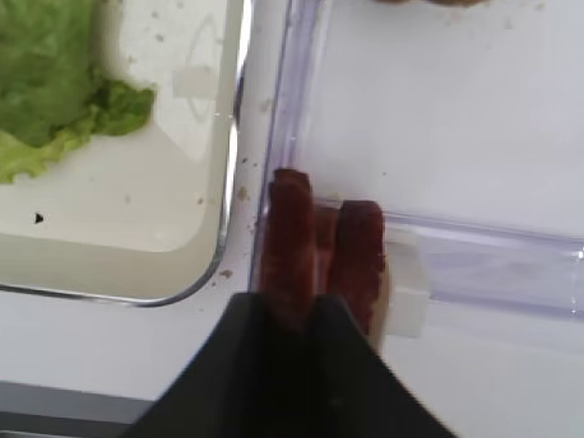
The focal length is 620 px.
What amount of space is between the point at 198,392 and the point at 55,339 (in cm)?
20.3

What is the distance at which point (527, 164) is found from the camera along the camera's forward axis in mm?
233

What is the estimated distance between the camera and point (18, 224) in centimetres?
24.5

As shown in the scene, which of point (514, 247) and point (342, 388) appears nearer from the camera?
point (342, 388)

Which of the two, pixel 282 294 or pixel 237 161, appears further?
pixel 237 161

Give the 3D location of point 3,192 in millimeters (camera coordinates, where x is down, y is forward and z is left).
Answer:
(-10, 240, 111)

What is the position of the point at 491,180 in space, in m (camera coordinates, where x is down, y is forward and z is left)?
(-0.015, 0.235, -0.075)

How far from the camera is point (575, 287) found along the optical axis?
0.25 m

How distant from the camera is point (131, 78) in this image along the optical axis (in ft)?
0.73

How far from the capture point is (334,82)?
0.731ft

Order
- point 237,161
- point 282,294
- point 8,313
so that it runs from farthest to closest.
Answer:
point 8,313 > point 237,161 > point 282,294

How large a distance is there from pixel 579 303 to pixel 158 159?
6.91 inches

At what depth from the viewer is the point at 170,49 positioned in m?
0.22

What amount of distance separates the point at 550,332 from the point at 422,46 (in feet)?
0.42

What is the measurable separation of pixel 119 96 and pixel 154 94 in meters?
0.01

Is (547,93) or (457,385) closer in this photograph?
(547,93)

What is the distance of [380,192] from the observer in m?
0.24

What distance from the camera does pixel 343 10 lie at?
213mm

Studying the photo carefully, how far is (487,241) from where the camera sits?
0.24 metres

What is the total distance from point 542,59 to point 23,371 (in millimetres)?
242

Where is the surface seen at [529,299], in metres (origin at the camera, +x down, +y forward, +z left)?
(0.032, 0.254, -0.095)

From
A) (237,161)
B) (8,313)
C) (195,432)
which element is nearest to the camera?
(195,432)

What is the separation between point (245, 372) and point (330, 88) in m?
0.15
